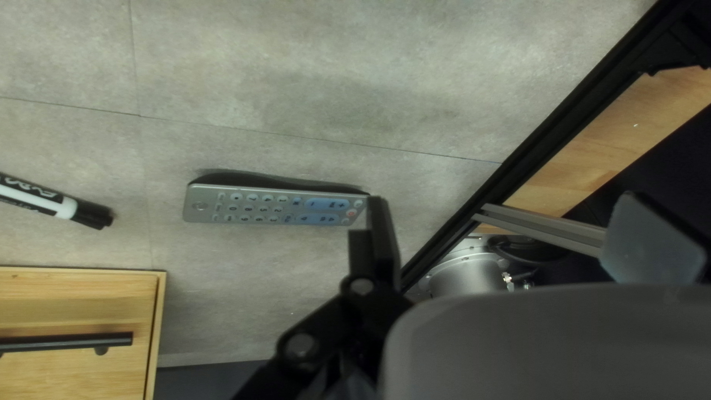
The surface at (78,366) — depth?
roughly 35.1 centimeters

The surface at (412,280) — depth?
roughly 53.8 centimeters

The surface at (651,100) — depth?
roughly 33.1 centimeters

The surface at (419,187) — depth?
roughly 37.9 centimeters

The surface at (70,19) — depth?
roughly 20.3 centimeters

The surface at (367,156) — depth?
roughly 33.1 centimeters

